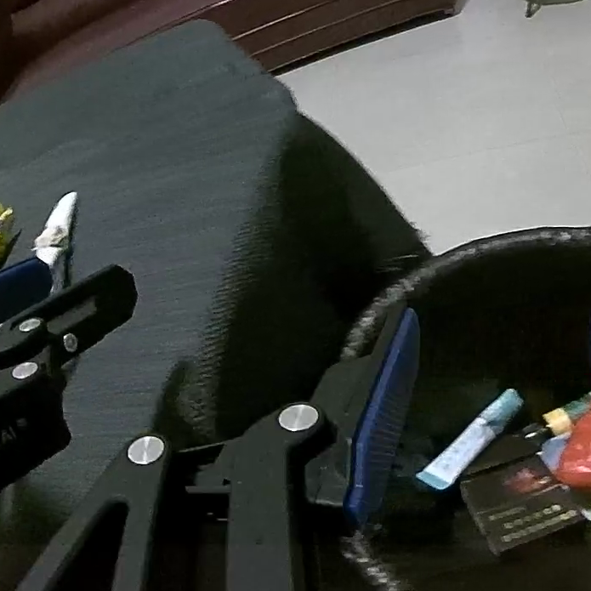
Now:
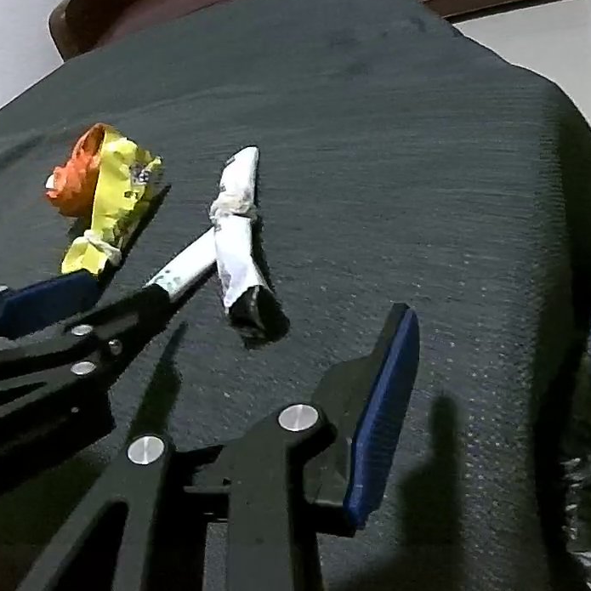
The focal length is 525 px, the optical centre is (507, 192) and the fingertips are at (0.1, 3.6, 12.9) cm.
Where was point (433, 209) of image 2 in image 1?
[175, 231]
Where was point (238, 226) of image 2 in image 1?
[53, 255]
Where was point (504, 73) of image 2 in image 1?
[270, 105]
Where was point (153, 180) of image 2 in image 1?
[5, 227]
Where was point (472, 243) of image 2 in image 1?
[194, 253]
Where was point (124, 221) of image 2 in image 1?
out of view
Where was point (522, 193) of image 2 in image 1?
[238, 209]
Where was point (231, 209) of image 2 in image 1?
[47, 242]
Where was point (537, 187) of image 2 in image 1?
[251, 202]
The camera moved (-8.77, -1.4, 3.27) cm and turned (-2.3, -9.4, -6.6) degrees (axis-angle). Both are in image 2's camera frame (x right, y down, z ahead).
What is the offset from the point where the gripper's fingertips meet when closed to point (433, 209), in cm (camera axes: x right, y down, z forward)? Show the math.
Same point in image 1: (175, 231)
Lens distortion: too large to triangulate
Depth by eye ≈ 19.2 cm
Right of the camera = (x − centre x) × depth / focal length = (433 − 507) × 19.2 / 525 = -2.7 cm
Down from the camera = (y − centre y) × depth / focal length = (209 − 192) × 19.2 / 525 = 0.6 cm
Offset = (right, down, depth) − fingertips = (-2.7, 0.6, 19.2) − (0.1, 3.6, 12.9) = (-2.8, -3.0, 6.3) cm
If I closed now, would that point be between the fingertips? no
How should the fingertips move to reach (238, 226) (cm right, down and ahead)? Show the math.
Same point in image 1: (53, 255)
Lens distortion: too large to triangulate
Depth by eye ≈ 17.7 cm
Right of the camera ≈ -10.0 cm
Down from the camera ≈ 1.3 cm
Offset = (right, down, depth) − fingertips = (-10.0, 1.3, 17.7) − (0.1, 3.6, 12.9) = (-10.1, -2.3, 4.8) cm
If I closed now, would that point be between the fingertips? no
